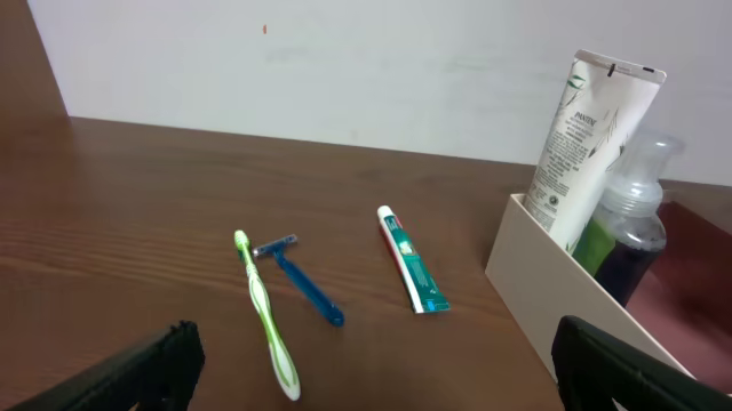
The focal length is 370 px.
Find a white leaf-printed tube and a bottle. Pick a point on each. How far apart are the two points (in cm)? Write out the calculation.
White leaf-printed tube: pixel (613, 86), depth ≈ 24.6 cm
Bottle: pixel (621, 244), depth ≈ 26.9 cm
Gap in the image plane ≈ 11.1 cm
Depth gap = 26.9 - 24.6 = 2.3 cm
Total distance = √(gap in the image plane² + depth gap²) = √(11.1² + 2.3²) = 11.3 cm
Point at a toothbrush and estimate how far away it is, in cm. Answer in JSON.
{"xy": [283, 365], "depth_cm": 25.5}
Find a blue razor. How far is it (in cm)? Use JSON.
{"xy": [272, 249], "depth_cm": 37.1}
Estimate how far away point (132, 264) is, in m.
0.343
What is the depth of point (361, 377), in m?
0.266
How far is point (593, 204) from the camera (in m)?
0.274
